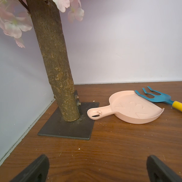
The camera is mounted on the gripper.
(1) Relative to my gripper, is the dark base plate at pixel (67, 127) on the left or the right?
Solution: left
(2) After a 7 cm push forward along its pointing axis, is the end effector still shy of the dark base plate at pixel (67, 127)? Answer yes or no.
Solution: Yes
